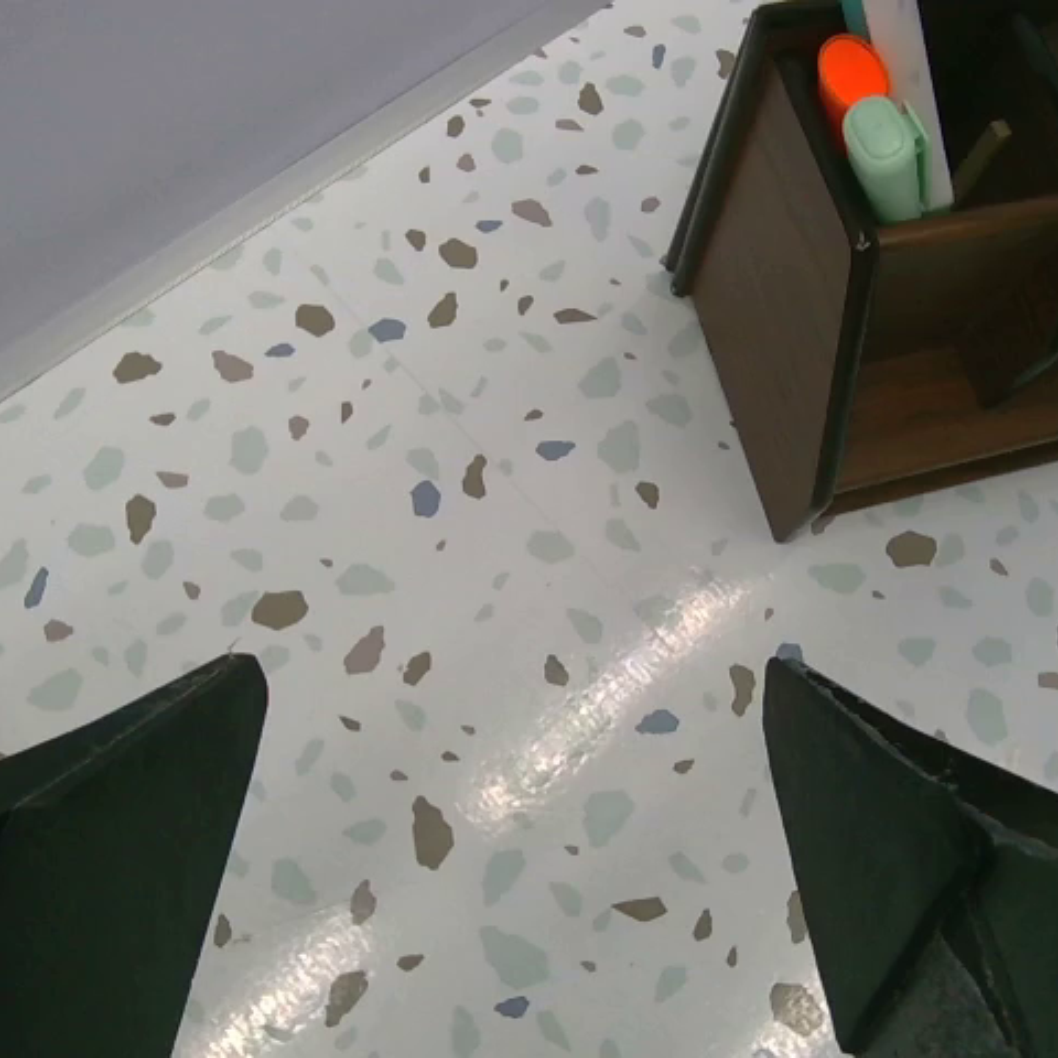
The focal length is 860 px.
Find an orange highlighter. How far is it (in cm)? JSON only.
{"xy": [854, 67], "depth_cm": 23.7}
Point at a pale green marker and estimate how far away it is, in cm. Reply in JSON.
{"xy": [889, 155], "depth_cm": 22.2}
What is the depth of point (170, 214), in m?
0.39
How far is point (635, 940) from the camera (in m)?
0.30
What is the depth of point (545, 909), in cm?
30.0
